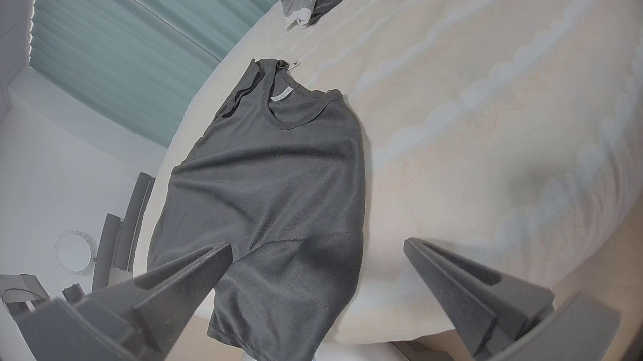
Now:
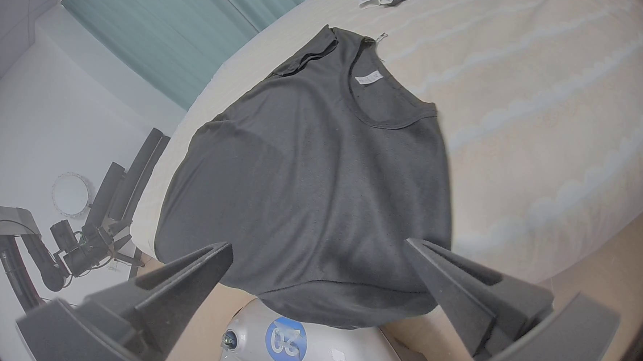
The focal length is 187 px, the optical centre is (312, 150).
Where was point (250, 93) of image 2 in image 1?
[202, 139]
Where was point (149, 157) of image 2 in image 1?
[142, 202]
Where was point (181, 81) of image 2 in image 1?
[158, 122]
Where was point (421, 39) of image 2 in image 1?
[324, 63]
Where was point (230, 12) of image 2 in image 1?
[189, 47]
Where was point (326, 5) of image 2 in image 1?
[267, 30]
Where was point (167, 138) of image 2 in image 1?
[153, 180]
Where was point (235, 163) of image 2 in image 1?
[191, 213]
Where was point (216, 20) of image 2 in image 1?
[179, 57]
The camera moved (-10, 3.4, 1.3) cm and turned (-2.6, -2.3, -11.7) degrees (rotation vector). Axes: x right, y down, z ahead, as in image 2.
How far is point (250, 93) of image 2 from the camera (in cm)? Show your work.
Same point in image 1: (202, 139)
Lens distortion: too large to triangulate
Estimated depth ≈ 42.7 cm
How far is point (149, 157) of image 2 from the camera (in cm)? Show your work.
Same point in image 1: (142, 202)
Lens distortion: too large to triangulate
Estimated depth ≈ 176.8 cm
